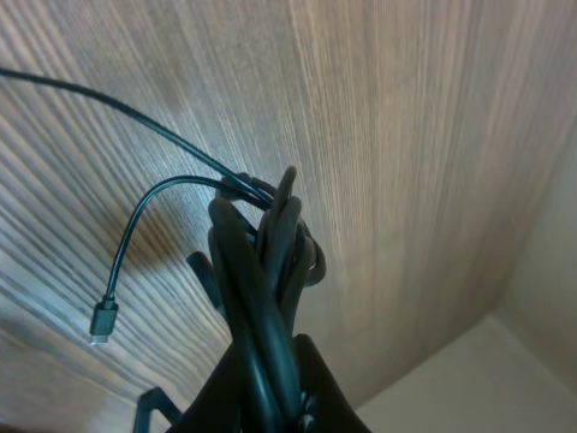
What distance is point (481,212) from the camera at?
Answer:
0.559 m
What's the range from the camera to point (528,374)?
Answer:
0.853 m
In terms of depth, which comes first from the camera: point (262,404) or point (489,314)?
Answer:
point (262,404)
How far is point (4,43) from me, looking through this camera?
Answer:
0.172 m
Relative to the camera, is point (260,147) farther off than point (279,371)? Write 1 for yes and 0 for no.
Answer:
1
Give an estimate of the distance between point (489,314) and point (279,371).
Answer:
1.008 m
